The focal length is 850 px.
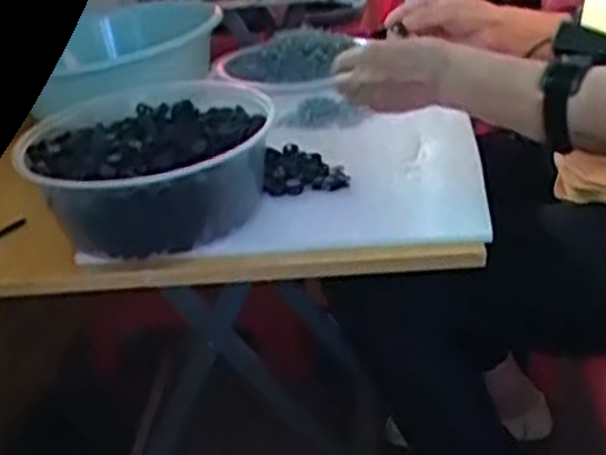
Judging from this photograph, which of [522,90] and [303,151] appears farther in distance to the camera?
[303,151]

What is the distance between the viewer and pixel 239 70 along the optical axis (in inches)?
44.50

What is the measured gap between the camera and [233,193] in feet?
2.473

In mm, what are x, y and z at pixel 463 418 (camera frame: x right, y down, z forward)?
(186, 222, 975)

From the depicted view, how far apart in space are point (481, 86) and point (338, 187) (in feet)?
0.551

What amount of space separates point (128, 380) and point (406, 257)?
923 mm

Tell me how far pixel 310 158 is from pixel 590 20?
0.315 metres

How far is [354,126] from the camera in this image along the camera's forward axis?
3.083ft

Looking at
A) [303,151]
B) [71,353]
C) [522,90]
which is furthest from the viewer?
[71,353]

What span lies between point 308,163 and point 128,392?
827 mm

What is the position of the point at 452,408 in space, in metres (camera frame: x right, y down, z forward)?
(0.173, 0.209, 0.971)

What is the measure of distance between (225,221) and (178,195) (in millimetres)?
61

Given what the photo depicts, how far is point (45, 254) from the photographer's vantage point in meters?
0.817

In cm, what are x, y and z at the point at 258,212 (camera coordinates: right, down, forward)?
(-4.2, -1.4, 80.0)

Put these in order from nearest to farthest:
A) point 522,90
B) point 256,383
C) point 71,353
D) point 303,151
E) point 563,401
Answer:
1. point 522,90
2. point 303,151
3. point 256,383
4. point 563,401
5. point 71,353

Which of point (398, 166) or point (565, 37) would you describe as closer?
point (565, 37)

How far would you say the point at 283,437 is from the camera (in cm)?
114.2

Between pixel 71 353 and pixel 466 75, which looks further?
pixel 71 353

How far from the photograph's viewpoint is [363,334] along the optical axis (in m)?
0.956

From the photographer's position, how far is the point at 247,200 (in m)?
0.777

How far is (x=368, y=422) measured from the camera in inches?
45.74

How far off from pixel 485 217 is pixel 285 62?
1.488 ft

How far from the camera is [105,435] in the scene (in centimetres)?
146.8
